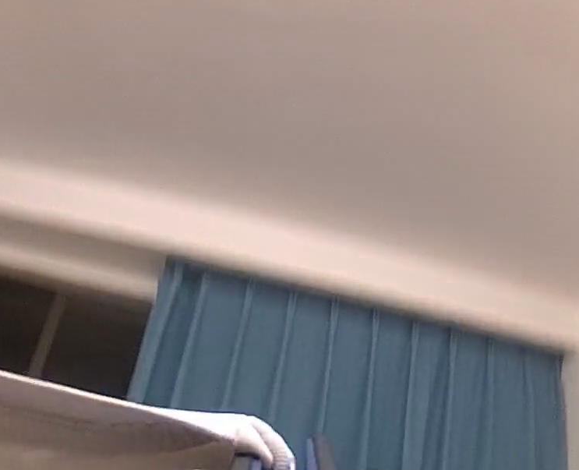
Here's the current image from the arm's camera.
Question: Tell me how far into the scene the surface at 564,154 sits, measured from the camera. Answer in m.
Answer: About 1.671 meters.

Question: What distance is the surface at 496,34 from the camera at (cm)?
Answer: The camera is 142.1 centimeters from the surface at 496,34.

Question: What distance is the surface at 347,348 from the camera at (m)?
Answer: Roughly 2.059 meters.

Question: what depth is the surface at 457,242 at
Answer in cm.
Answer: 206.6 centimeters from the camera.

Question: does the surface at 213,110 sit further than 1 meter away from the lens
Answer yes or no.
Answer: yes

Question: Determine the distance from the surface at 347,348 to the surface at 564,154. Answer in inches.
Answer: 39.9 inches

